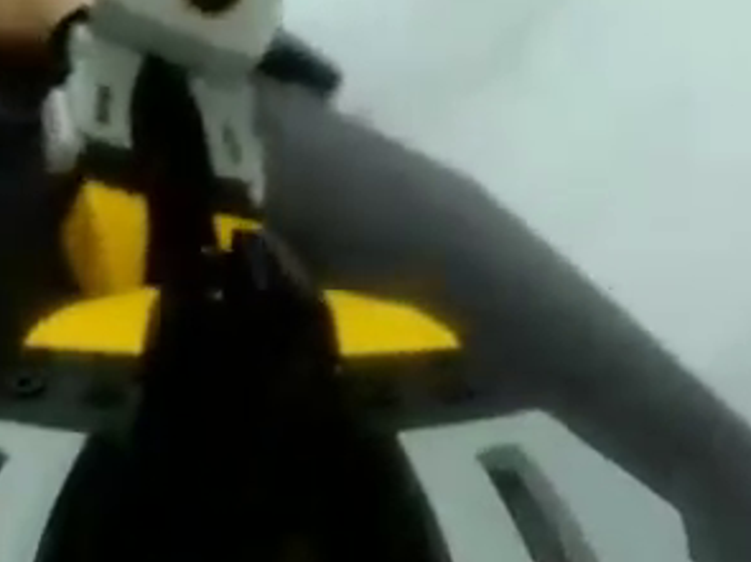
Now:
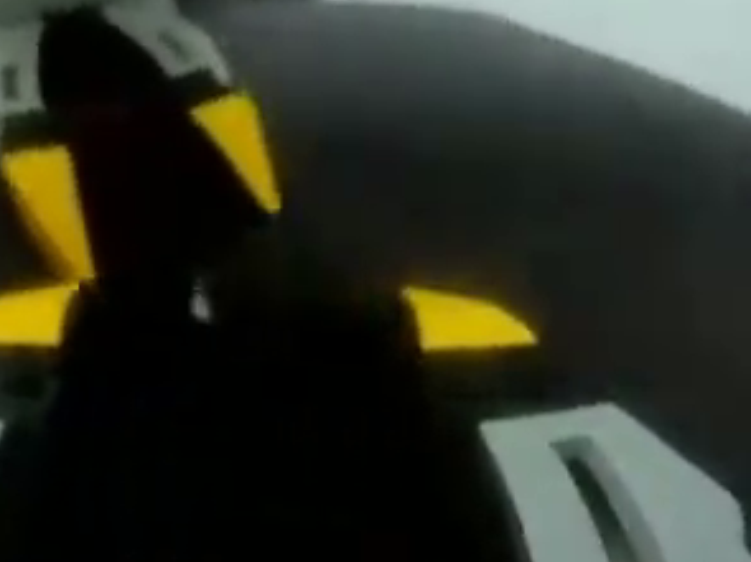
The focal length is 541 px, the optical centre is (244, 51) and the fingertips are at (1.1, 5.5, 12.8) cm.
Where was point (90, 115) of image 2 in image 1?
[157, 171]
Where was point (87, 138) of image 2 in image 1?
[152, 193]
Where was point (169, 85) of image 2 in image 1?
[210, 178]
